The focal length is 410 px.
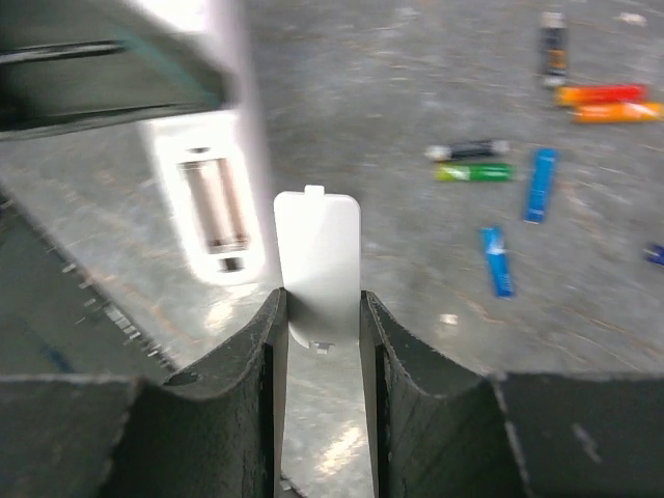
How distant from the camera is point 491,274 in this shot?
239 mm

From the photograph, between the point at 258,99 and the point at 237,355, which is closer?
the point at 237,355

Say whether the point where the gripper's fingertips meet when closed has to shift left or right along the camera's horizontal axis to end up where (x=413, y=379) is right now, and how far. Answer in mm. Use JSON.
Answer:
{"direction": "right", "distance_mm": 17}

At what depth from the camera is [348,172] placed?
26.2cm

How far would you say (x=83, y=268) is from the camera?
11.75 inches

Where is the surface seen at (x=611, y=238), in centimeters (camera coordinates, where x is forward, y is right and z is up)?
(23.2, 16.2, 0.7)

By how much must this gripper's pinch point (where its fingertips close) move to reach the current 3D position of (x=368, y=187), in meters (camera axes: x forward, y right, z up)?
(0.110, 0.027, 0.058)

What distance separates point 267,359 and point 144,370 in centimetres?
23.8

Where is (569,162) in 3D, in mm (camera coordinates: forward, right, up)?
(237, 141, 51)

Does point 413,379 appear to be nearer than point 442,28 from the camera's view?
Yes

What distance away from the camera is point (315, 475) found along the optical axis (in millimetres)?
262

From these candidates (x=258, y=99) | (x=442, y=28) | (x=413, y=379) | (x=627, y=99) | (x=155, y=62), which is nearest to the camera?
(x=413, y=379)

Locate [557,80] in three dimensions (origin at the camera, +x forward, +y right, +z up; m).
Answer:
(0.237, 0.134, 0.100)

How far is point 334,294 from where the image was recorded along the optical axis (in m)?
0.14

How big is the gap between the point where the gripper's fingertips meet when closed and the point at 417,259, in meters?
0.12

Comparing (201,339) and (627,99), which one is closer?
(627,99)

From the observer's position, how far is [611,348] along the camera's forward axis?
0.757ft

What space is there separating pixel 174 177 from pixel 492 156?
0.593 feet

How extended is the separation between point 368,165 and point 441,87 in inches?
2.58

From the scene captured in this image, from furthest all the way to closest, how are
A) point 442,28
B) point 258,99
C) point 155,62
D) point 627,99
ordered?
point 258,99
point 442,28
point 627,99
point 155,62

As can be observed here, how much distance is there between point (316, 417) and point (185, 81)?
213mm

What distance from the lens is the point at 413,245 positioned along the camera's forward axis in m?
0.25

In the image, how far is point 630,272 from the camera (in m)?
0.23

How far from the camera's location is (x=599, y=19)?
235mm

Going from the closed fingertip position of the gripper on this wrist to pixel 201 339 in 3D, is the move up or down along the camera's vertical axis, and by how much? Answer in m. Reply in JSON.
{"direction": "down", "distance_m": 0.044}

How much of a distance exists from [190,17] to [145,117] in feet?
0.12

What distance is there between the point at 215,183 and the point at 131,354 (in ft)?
0.61
